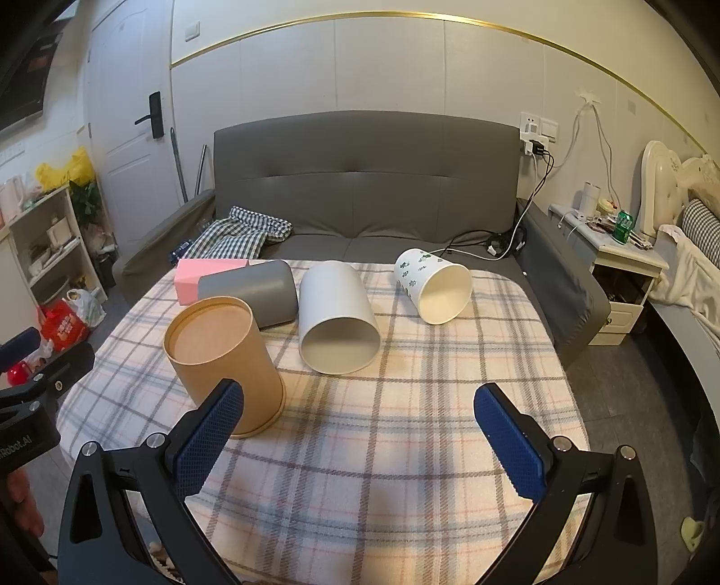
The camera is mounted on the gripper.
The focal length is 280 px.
<question>Which is closer: the point at (535,238), the point at (411,302)?
A) the point at (411,302)
B) the point at (535,238)</question>
<answer>A</answer>
<question>Which is closer: the point at (456,393), the point at (587,325)?
A) the point at (456,393)
B) the point at (587,325)</question>
<answer>A</answer>
<question>Which is closer: the point at (297,485), the point at (147,144)?
A) the point at (297,485)
B) the point at (147,144)</question>
<answer>A</answer>
<question>Checking: how far is the point at (302,409) from my camera right now?
A) 22.1 centimetres
B) 32.4 centimetres
C) 15.0 centimetres</question>
<answer>A</answer>
<question>how far away is the point at (297,485) from the point at (411,302)
A) 74.4 centimetres
B) 42.4 centimetres
C) 24.2 centimetres</question>
<answer>C</answer>
